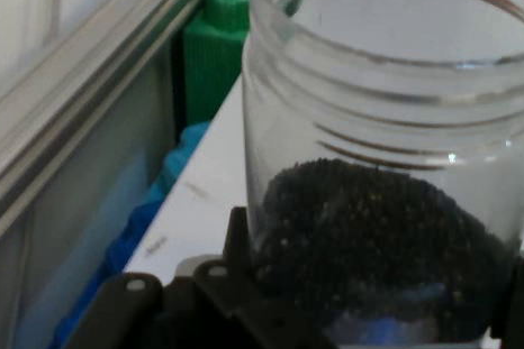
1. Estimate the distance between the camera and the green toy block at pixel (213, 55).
813 mm
